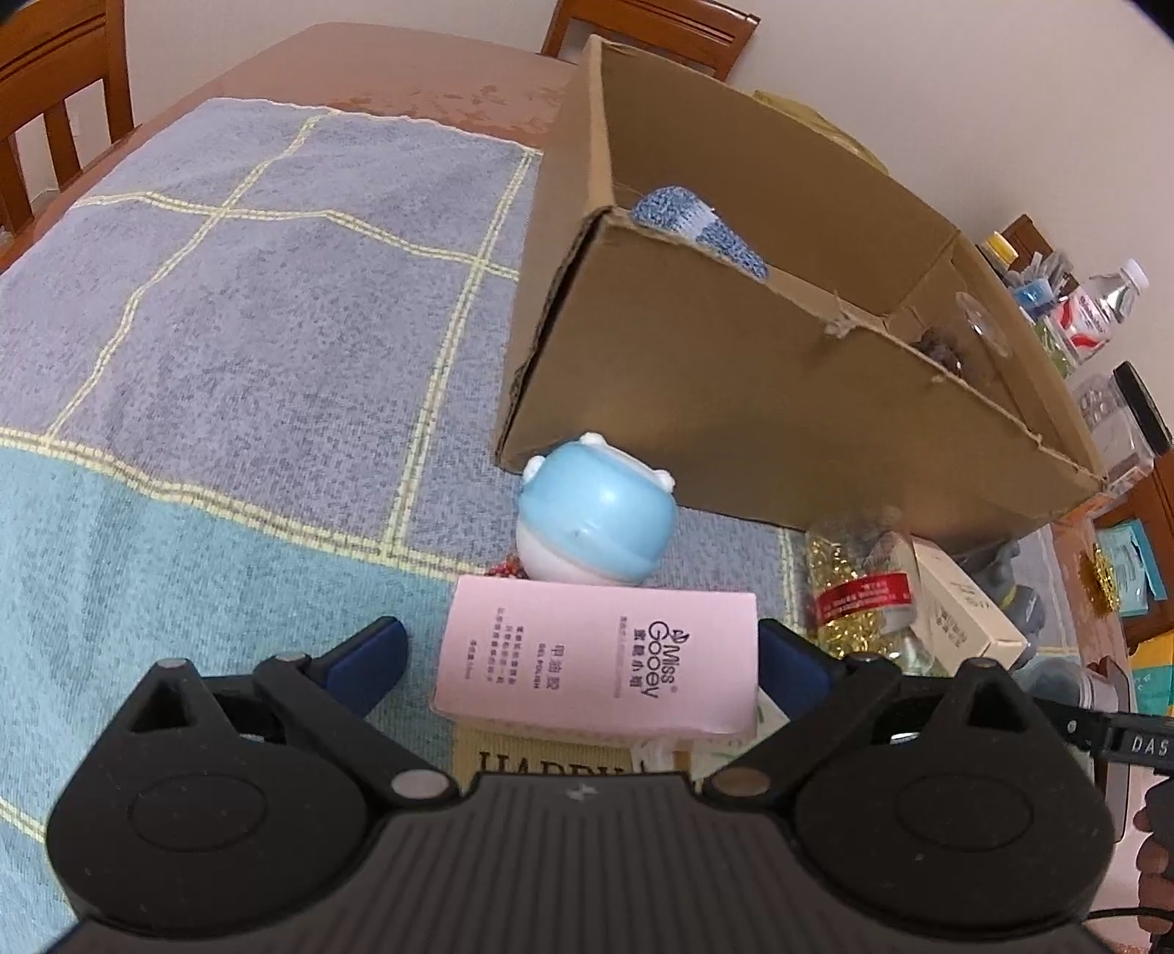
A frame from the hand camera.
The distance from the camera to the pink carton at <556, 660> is 12.6 cm.
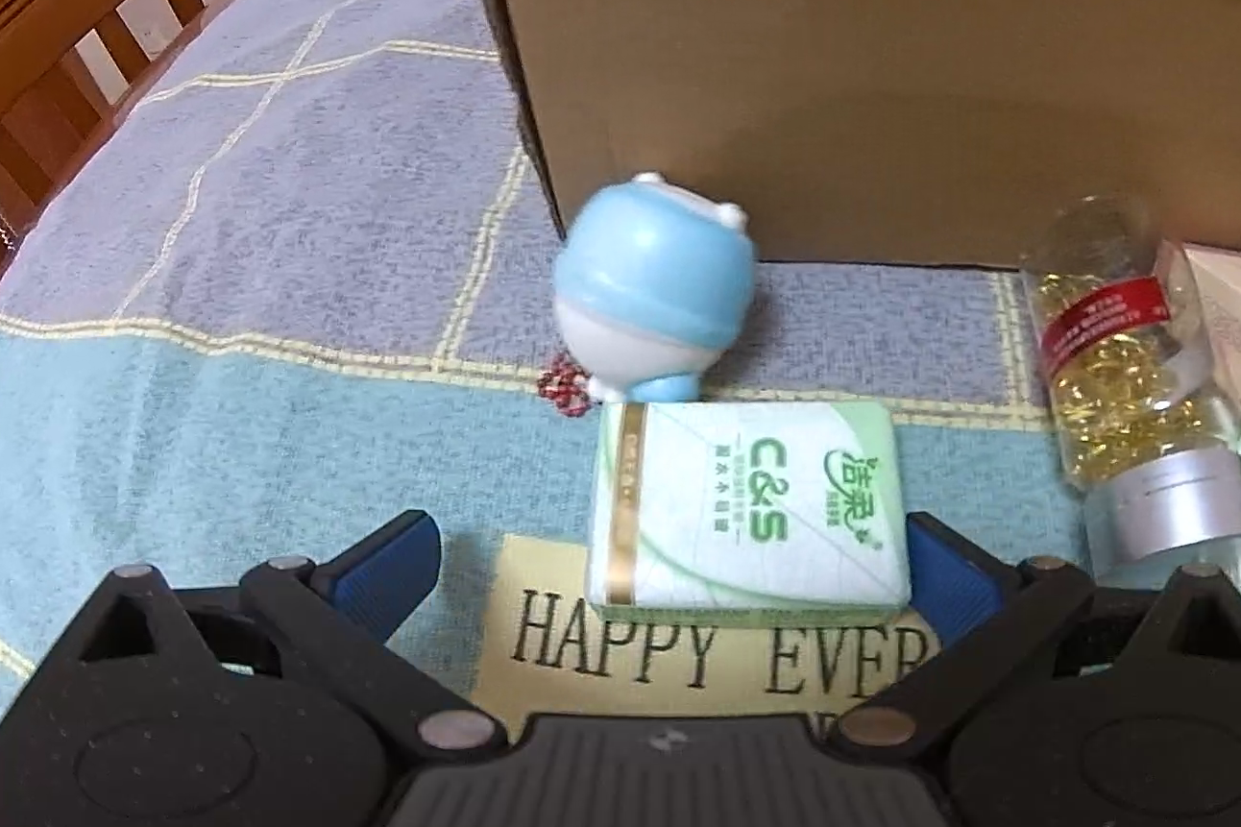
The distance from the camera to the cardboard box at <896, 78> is 13.6 cm.
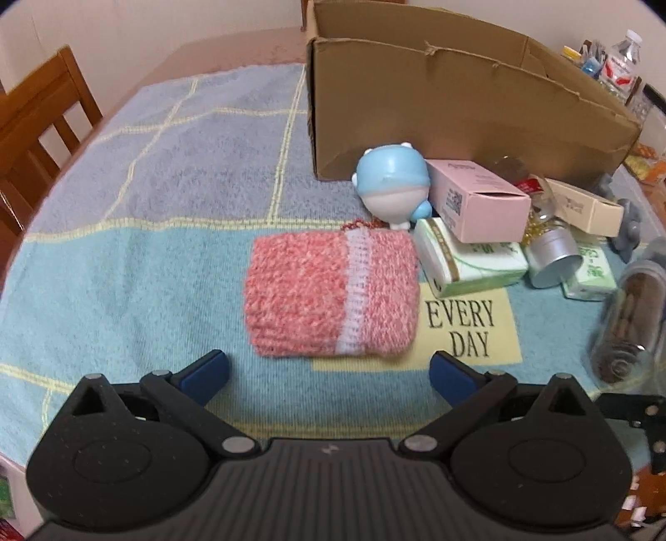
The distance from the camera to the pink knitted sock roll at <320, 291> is 13.2 cm.
